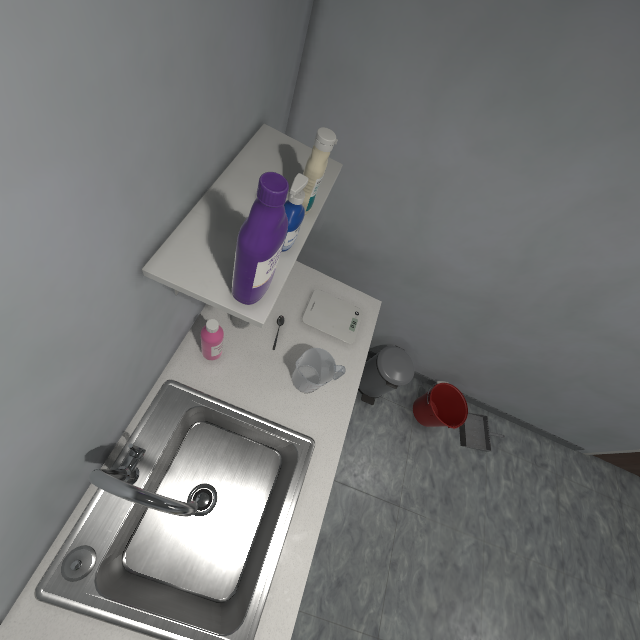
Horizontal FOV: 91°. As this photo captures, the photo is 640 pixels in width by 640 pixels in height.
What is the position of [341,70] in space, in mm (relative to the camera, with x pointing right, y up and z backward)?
(63, 726, -909)

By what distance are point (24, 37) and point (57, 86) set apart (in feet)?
0.137

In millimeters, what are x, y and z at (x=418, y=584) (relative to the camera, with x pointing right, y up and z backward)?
(546, -1466, -1731)

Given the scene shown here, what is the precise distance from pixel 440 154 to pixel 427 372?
5.053 feet

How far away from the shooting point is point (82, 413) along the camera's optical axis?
0.596 m

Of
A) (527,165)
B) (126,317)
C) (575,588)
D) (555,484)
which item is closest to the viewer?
(126,317)

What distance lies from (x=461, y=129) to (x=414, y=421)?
1.776m

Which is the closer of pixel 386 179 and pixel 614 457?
pixel 386 179

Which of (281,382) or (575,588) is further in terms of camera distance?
(575,588)

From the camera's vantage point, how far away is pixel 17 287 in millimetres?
335

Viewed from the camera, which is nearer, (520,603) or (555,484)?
(520,603)

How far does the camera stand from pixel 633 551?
7.309 ft

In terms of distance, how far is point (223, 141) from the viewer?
2.172 ft

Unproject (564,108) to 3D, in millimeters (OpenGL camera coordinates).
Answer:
(644, 557, -823)

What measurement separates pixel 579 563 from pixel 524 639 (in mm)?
662

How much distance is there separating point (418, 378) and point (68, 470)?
2.069 m

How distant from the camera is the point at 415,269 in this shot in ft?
4.750

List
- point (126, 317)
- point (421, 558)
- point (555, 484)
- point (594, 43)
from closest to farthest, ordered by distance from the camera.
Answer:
point (126, 317), point (594, 43), point (421, 558), point (555, 484)

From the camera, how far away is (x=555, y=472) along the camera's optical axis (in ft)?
7.611

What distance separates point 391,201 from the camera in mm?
1202

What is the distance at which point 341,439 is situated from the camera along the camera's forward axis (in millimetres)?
1038

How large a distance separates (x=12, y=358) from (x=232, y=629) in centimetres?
82.9

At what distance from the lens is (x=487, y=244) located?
1.223 metres
